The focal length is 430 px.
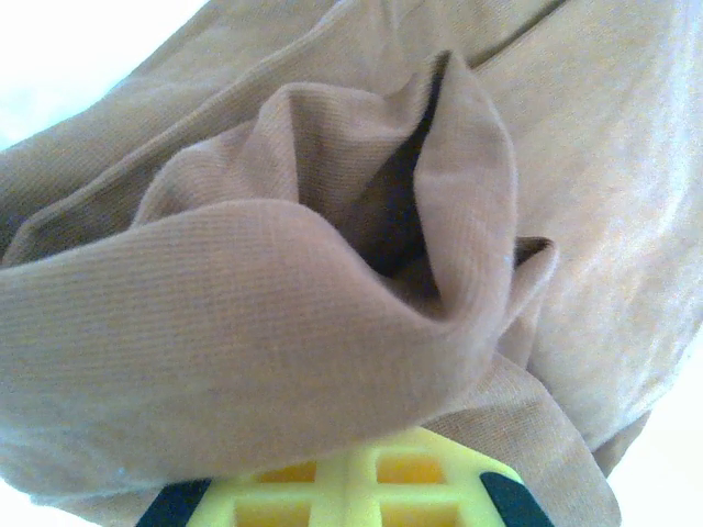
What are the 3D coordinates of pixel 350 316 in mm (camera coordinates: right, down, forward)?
(1, 7, 62)

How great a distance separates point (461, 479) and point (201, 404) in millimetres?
39

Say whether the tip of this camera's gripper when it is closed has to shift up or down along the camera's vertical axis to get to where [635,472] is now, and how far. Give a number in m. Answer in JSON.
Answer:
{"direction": "down", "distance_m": 0.100}

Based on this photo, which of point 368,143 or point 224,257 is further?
point 368,143

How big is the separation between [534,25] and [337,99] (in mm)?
98

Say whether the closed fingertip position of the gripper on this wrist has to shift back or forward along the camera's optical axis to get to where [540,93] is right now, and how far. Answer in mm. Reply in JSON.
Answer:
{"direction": "forward", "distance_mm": 63}

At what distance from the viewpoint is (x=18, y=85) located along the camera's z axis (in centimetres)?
9.8

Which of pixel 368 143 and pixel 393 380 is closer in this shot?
pixel 393 380

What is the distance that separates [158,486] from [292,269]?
3.8cm

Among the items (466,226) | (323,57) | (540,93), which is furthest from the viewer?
(540,93)

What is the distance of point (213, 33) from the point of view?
111 mm

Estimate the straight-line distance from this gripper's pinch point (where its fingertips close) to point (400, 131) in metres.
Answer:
0.07

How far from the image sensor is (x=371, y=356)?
0.06 m

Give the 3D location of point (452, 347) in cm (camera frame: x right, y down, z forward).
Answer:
(1.6, 1.2, 6.5)

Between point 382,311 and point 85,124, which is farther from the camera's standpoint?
point 85,124

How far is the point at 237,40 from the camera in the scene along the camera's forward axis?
4.40 inches

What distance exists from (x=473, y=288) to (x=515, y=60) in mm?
112

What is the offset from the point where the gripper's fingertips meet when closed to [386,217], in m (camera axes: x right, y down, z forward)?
(0.010, -0.047, 0.020)

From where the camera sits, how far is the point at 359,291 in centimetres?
6.4

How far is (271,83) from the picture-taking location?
4.05 inches

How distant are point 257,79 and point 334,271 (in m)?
0.06

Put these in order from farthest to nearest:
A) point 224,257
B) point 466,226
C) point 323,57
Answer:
point 323,57 > point 466,226 > point 224,257

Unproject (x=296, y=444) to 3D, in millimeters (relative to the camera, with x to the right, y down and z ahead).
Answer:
(-7, 25, 60)

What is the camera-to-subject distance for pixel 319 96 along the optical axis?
0.10 m

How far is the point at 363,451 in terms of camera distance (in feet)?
0.23

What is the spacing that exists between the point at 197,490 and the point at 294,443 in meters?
0.01

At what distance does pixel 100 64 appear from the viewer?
103mm
